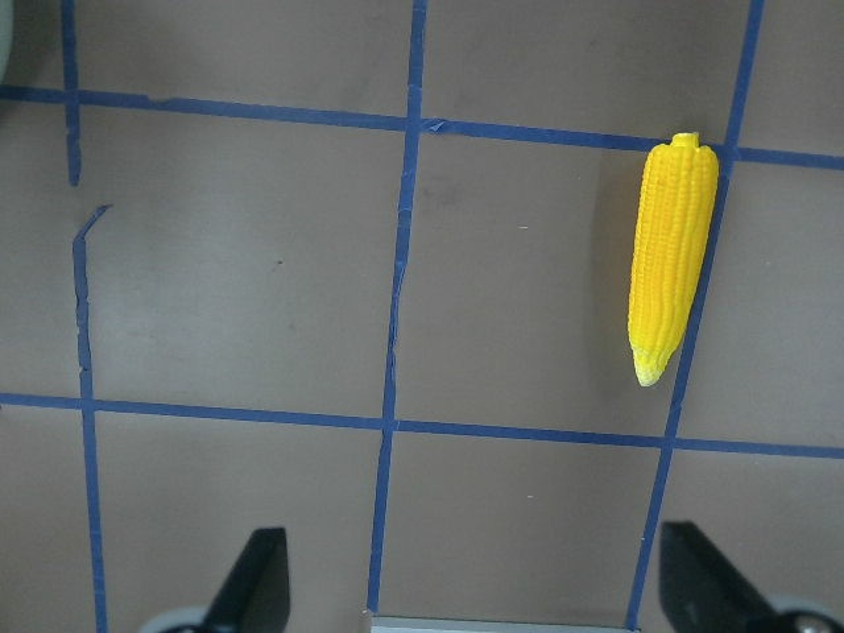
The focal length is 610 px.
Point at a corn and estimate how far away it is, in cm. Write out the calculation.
Pixel: (681, 170)
Opposite edges: (650, 384), (686, 133)
Size in the image = √((686 − 650)² + (384 − 133)²) = 254 px
Actual size ≈ 18.3 cm
Distance = focal length × actual size / size in the image = 610 × 18.3 / 254 = 43.9 cm
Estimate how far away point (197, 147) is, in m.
0.442
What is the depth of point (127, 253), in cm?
46.1
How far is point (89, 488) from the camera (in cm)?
51.1
